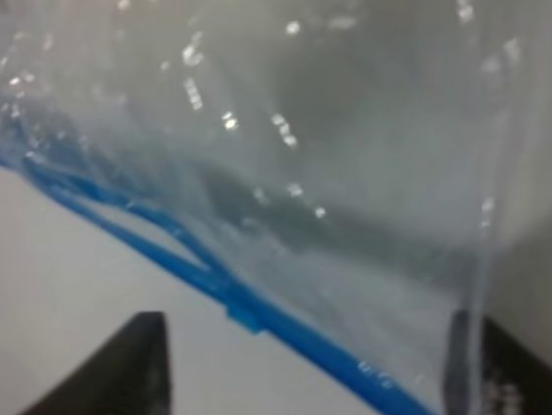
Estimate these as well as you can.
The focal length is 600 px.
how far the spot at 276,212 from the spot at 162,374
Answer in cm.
5.3 centimetres
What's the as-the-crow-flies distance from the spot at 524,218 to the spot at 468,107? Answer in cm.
2.3 centimetres
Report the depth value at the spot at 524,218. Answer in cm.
11.0 centimetres
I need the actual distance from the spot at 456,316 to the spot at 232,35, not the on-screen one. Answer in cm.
8.2 centimetres
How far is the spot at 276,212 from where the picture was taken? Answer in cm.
15.1 centimetres
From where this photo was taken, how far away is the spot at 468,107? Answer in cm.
11.0 centimetres
